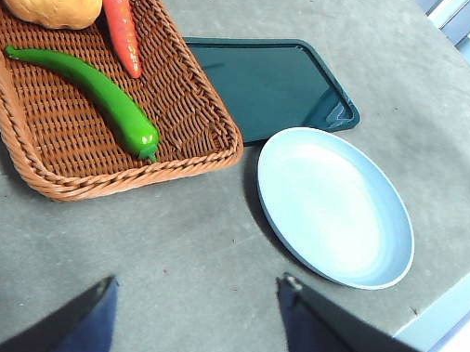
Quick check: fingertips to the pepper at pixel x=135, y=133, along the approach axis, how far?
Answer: Approx. 9.6 inches
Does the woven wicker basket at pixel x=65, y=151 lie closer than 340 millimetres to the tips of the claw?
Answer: Yes
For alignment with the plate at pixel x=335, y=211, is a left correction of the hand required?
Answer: No
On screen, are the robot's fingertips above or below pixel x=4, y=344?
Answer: Above
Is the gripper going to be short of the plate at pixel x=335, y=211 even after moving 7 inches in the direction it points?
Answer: Yes
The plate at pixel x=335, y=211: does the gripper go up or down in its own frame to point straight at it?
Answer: Down
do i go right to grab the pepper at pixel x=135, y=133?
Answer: No
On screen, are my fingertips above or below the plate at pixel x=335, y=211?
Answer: Below
